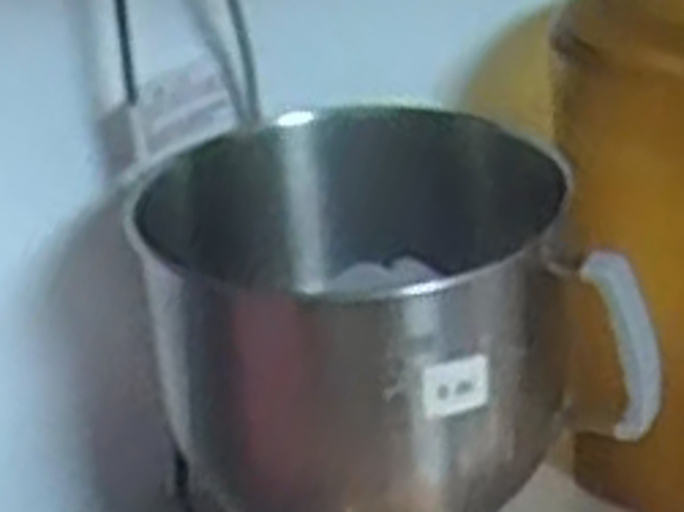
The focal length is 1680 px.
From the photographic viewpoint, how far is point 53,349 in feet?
3.649

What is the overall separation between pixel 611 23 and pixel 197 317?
0.916ft

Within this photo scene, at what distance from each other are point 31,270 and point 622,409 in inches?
15.69

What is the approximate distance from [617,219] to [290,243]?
0.618ft

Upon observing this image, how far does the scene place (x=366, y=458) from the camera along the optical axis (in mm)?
886

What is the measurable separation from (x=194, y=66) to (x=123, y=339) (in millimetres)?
195

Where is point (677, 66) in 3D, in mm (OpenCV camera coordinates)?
(180, -102, 892)

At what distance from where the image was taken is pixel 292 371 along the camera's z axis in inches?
33.99

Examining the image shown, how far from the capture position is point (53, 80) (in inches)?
39.16

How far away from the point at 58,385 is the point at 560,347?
1.283 feet

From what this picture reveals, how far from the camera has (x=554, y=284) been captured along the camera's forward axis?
0.840m

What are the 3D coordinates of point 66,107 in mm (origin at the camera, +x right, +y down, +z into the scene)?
(-160, -87, 1008)

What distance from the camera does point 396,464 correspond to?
881 mm

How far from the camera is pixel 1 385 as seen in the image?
1122 mm

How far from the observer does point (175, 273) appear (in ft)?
2.798

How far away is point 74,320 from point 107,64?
0.197m

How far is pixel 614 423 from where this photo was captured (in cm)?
91.3

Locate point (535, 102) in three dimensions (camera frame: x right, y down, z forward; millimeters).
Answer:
(115, -92, 999)
